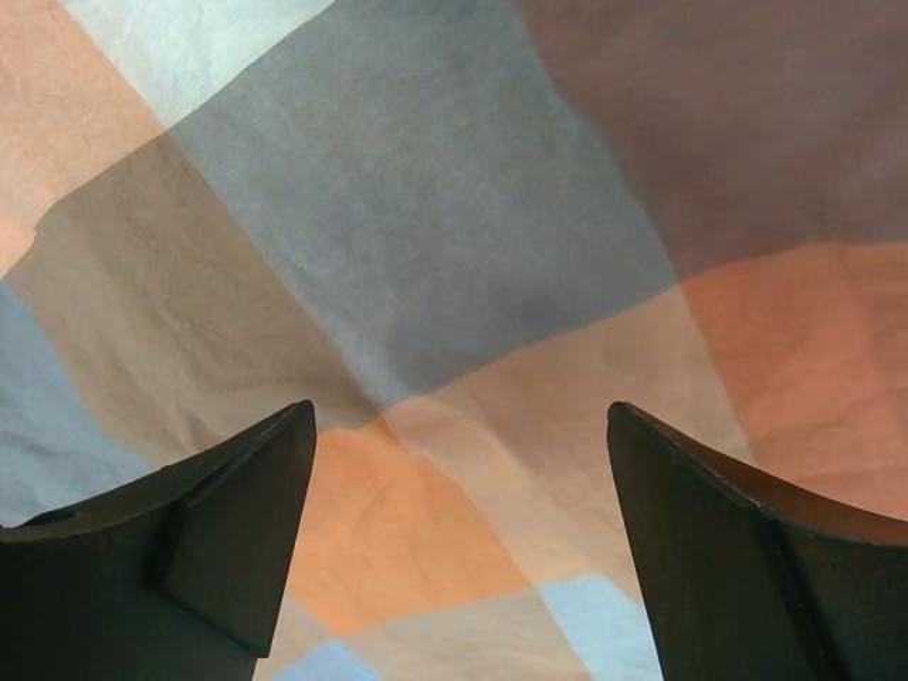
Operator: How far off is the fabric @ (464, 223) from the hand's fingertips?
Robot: 5.4 centimeters away.
